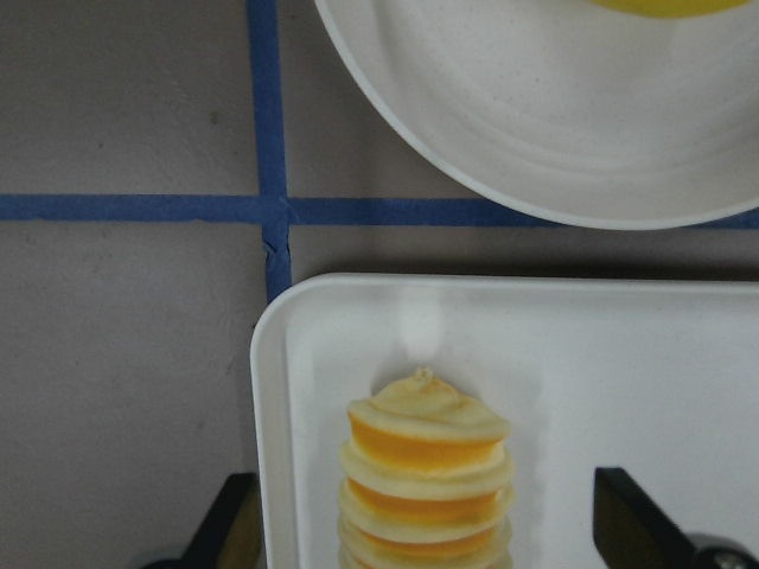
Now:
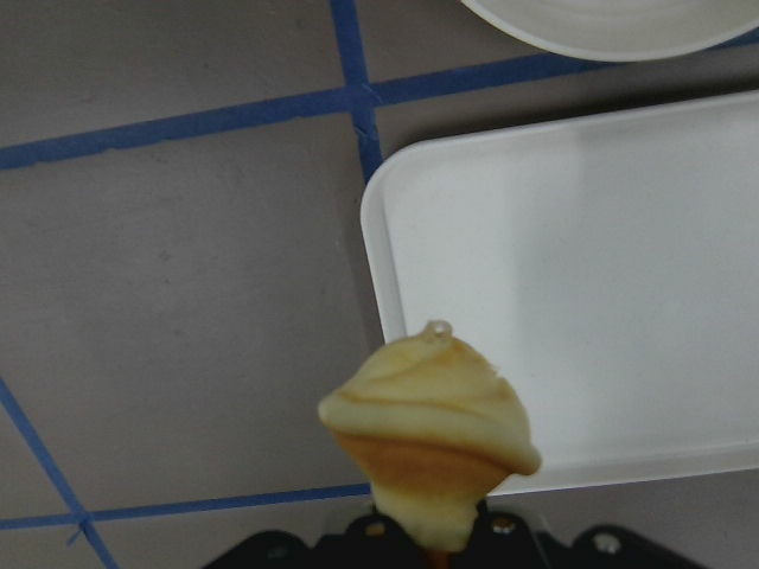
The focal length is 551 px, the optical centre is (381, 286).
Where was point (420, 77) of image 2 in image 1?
[347, 201]
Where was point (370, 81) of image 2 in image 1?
[289, 195]
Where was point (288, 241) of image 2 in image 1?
[168, 359]
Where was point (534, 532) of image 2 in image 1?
on the gripper
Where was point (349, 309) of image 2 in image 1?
[230, 453]
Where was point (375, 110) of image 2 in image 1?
[290, 228]
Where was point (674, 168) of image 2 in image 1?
[631, 354]
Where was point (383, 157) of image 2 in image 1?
[293, 281]
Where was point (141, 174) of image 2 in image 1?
[4, 252]
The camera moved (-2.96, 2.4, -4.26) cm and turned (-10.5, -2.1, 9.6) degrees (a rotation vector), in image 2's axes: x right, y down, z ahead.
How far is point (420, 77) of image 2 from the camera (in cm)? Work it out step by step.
Same point in image 1: (347, 201)
Lens distortion: small
With the camera's turn undone = (347, 201) rotated by (10.5, 2.1, -9.6) degrees = (343, 100)
Parallax in x = 343 - 420 = -77 px
Pixels from centre = 343 - 381 = -38 px
Depth = (focal length · move right - pixels from centre · move ahead) / parallax = (551 · (-2.96) - (-38) · (-4.26)) / (-77) = (-1630.96 - 161.88) / (-77) = -1792.84 / (-77) = 23.3 cm
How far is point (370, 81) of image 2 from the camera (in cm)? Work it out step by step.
Same point in image 1: (289, 195)
Lens distortion: small
With the camera's turn undone = (289, 195) rotated by (10.5, 2.1, -9.6) degrees = (283, 104)
Parallax in x = 283 - 370 = -87 px
Pixels from centre = 283 - 381 = -98 px
Depth = (focal length · move right - pixels from centre · move ahead) / parallax = (551 · (-2.96) - (-98) · (-4.26)) / (-87) = (-1630.96 - 417.48) / (-87) = -2048.44 / (-87) = 23.5 cm
